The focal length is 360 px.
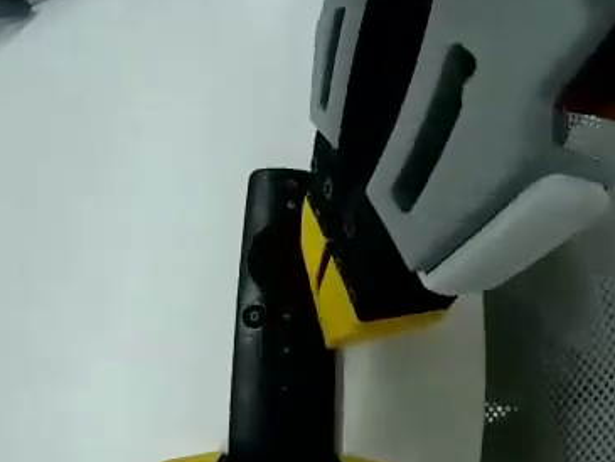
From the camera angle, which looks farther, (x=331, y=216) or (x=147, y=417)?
(x=147, y=417)

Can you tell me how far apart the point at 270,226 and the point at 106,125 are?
5.08 inches

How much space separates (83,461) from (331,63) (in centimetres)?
16.8

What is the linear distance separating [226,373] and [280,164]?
0.10 metres

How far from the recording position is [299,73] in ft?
0.69

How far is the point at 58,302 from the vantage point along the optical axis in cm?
13.3

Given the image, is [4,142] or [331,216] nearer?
[331,216]

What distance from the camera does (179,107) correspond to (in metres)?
0.19

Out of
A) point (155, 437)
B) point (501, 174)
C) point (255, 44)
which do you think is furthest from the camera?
point (255, 44)

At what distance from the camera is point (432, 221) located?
0.157ft

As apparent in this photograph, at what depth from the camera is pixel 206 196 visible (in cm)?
16.4

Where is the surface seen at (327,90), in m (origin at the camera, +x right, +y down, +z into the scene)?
(0.005, -0.034, 0.082)

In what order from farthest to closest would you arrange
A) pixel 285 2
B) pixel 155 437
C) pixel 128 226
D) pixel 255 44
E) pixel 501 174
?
1. pixel 285 2
2. pixel 255 44
3. pixel 128 226
4. pixel 155 437
5. pixel 501 174

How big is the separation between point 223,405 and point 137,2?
347 millimetres

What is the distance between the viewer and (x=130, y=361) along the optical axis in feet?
0.41

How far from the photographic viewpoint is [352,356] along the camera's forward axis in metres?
0.13

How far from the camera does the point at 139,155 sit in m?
0.17

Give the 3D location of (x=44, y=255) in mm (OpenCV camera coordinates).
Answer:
(-131, 8, 143)

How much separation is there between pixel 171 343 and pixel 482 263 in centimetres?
12.4

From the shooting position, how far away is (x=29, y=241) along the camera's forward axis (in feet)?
0.48

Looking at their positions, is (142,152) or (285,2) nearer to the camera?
(142,152)

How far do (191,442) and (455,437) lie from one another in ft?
0.35

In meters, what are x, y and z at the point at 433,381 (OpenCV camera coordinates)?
(0.053, 0.060, 0.131)
